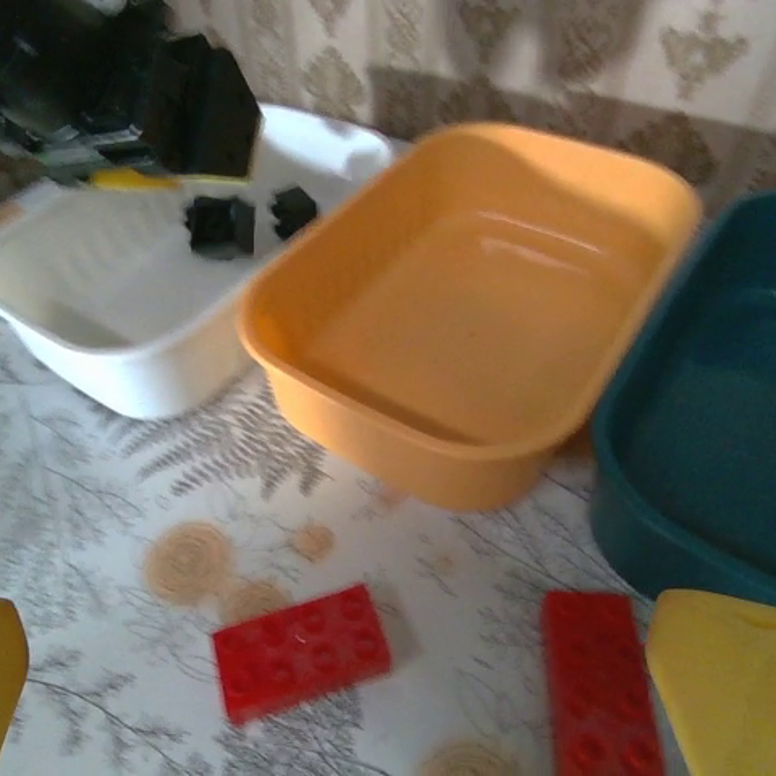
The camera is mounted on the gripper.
Operator: After spinning the image half a turn, is the teal container located at (738, 406) on the right-hand side?
Robot: no
Operator: If this photo were rotated a quarter turn anticlockwise, which part would the teal container located at (738, 406) end up in, top or bottom?
Robot: top
